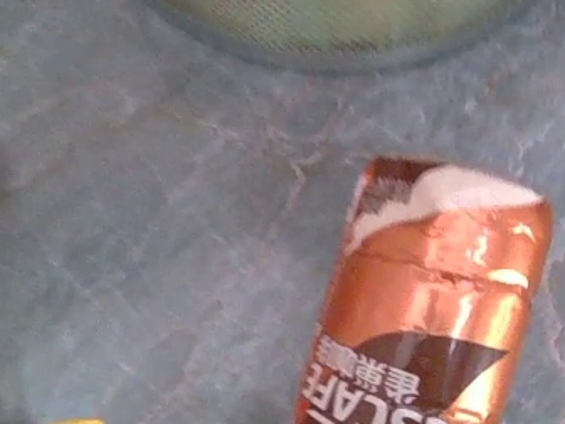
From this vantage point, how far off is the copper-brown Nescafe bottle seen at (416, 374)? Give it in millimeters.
161 millimeters

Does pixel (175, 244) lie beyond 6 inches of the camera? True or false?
true

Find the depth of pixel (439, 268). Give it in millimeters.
164 millimeters

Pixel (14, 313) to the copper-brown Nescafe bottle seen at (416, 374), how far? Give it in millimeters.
143 millimeters

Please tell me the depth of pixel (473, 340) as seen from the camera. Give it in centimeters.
16.2 centimeters

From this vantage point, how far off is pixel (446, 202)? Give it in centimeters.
16.5 centimeters

